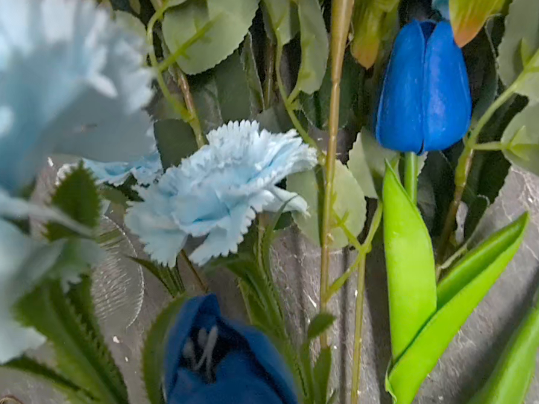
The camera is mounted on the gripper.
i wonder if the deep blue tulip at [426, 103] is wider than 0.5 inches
Yes
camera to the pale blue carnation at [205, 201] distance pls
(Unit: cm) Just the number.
13.6
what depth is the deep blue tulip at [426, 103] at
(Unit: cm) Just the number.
13.9
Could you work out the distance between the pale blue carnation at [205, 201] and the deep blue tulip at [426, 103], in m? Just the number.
0.082
